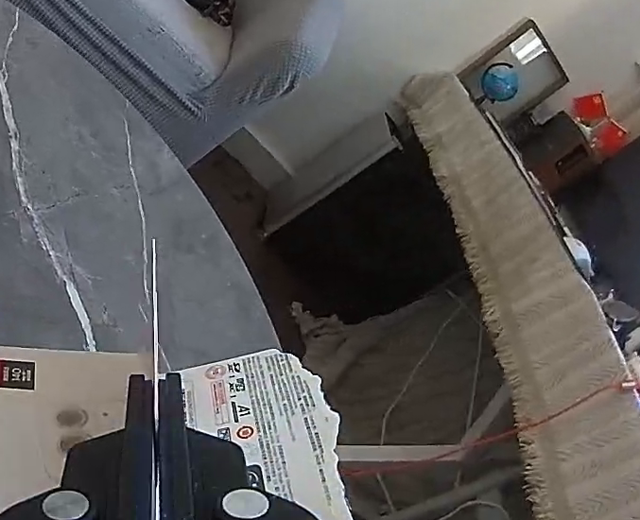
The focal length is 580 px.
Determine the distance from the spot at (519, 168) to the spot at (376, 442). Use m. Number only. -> 0.73
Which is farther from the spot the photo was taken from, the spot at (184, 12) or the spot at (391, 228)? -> spot at (391, 228)
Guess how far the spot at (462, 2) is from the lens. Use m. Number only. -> 1.52
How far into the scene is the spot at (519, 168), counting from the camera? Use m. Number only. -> 1.19
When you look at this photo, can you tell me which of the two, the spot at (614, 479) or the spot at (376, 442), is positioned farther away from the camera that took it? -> spot at (376, 442)
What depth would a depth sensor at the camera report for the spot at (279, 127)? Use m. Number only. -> 1.74
